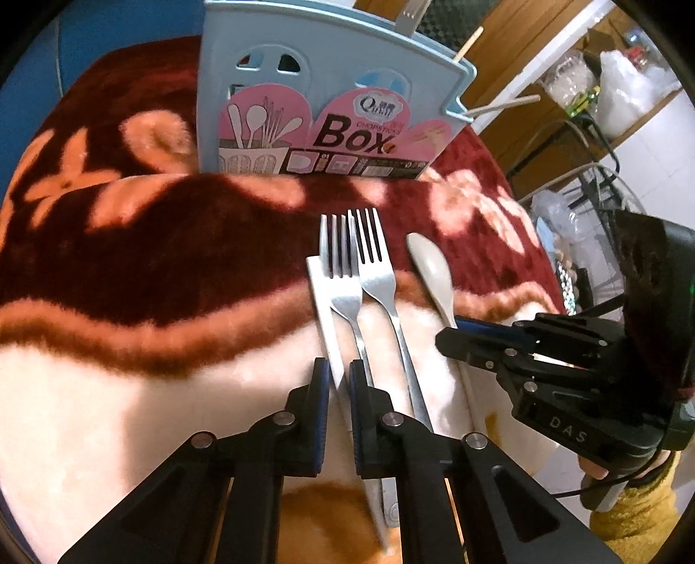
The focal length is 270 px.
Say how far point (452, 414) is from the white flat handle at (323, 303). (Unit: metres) approx. 0.103 metres
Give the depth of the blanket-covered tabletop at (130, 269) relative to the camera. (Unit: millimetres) approx. 103 millimetres
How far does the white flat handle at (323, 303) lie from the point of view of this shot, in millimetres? approx. 137 millimetres
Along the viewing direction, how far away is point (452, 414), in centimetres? approx. 14.3 centimetres
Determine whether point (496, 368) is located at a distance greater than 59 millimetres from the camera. yep
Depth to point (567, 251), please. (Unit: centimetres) approx. 45.4 centimetres
